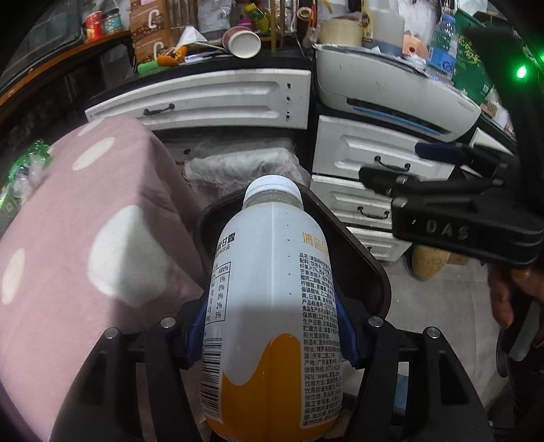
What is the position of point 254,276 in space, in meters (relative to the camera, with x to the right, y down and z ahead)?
(-0.007, 0.018, 0.077)

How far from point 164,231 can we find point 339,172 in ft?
1.641

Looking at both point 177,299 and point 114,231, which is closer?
point 114,231

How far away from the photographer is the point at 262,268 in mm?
79

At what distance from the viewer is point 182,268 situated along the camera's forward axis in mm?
174

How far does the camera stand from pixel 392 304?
727 mm

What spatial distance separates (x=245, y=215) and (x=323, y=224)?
10.32 inches

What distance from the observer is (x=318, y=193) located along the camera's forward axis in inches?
23.60

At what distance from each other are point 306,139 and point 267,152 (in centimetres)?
11.2

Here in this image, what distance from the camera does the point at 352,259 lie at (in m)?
0.309

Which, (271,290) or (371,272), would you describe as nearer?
(271,290)

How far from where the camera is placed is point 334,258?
361mm

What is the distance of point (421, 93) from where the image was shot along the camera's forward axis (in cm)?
27.7

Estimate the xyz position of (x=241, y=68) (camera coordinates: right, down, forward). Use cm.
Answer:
(-6.7, -35.2, 35.8)

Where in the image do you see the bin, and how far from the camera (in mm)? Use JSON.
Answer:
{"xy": [371, 268], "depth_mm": 271}

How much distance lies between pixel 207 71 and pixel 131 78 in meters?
0.383

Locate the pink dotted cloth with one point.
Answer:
(84, 238)

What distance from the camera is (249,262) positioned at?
82 millimetres
